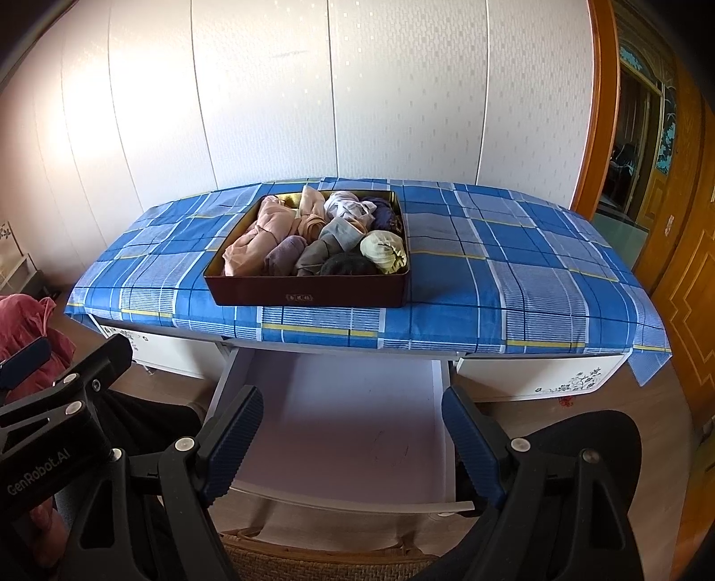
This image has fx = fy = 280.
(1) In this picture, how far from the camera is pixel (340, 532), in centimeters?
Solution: 45.7 cm or so.
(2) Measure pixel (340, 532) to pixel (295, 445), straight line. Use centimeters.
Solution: Estimated: 24.2 cm.
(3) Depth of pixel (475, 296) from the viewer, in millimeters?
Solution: Estimated at 357 mm.
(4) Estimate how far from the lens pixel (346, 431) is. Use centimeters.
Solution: Around 49.3 cm.
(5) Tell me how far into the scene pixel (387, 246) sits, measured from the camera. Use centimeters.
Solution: About 35.0 cm from the camera.
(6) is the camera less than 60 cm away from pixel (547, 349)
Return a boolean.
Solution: True
